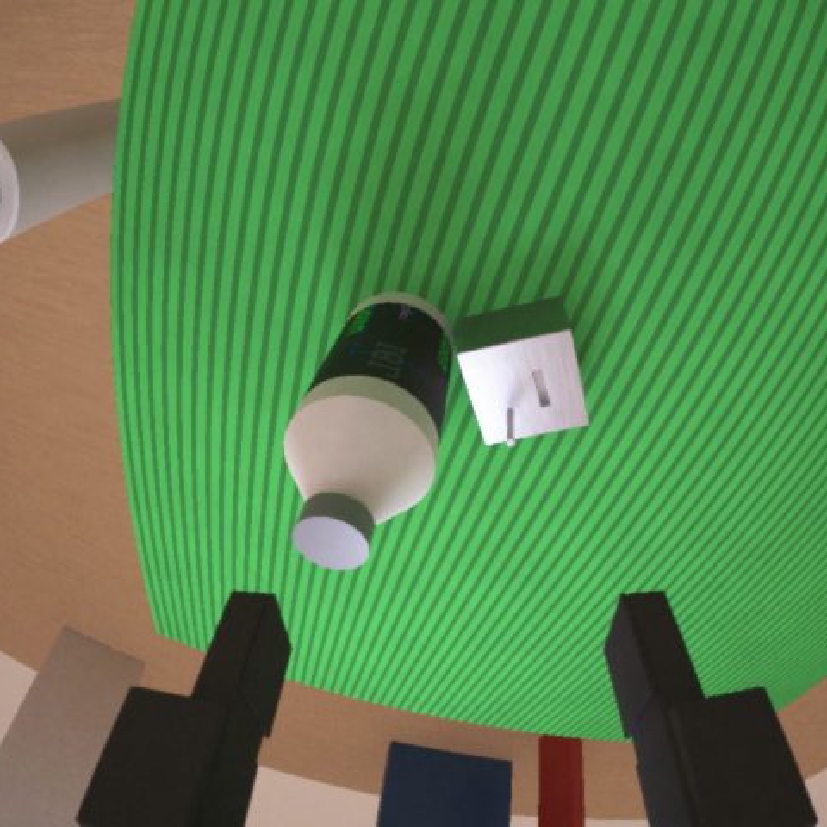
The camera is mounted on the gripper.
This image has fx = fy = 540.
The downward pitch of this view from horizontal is 55°.
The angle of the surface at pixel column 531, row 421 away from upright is 90°.
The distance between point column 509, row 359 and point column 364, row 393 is 0.090 meters.
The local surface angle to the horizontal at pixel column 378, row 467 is 56°.
